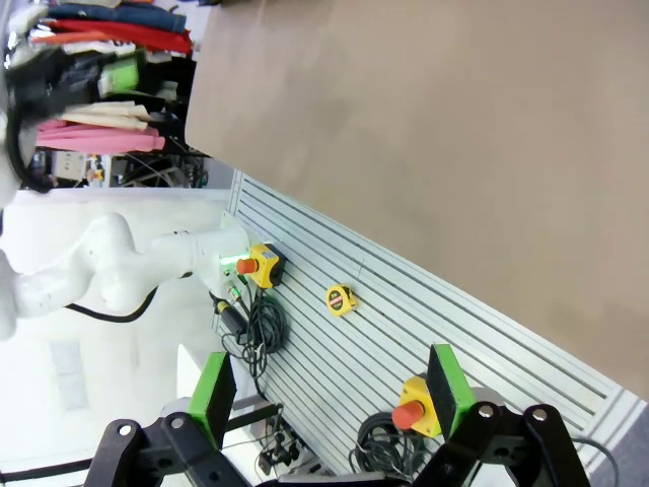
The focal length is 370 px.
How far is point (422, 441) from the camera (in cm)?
58.2
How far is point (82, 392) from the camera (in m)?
1.88
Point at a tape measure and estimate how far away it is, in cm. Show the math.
Pixel: (341, 301)
Endpoints: (333, 287), (346, 313)
Span in the image = sqrt((346 - 333)^2 + (313 - 287)^2) = 29 px
Physical span ≈ 5.8 cm
Depth = focal length * physical span / span in the image = 370 * 5.8 / 29 = 74.0 cm
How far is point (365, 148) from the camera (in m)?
0.48
